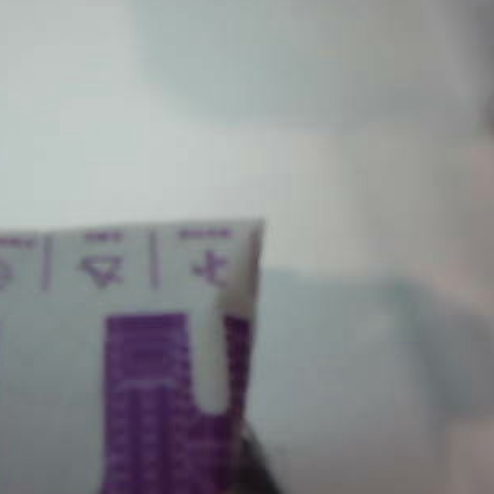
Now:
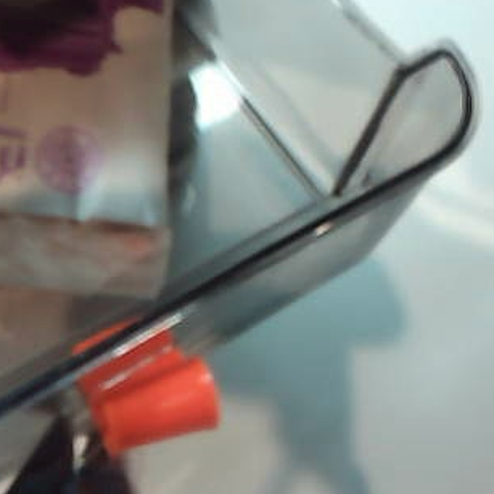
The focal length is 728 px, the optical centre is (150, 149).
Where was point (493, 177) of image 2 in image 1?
out of view
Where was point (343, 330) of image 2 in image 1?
out of view
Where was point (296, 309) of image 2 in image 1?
out of view
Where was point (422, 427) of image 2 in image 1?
out of view
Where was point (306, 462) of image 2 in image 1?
out of view
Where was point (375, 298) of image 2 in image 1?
out of view
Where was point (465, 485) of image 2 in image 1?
out of view
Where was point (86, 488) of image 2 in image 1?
on the gripper
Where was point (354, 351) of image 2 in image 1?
out of view
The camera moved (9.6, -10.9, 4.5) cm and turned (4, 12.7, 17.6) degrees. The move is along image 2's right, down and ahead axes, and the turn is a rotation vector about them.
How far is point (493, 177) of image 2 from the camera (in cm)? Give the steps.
Match in image 1: out of view, so can't triangulate
Depth ≈ 22.4 cm
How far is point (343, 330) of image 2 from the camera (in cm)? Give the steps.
Match in image 1: out of view, so can't triangulate
Depth ≈ 19.7 cm
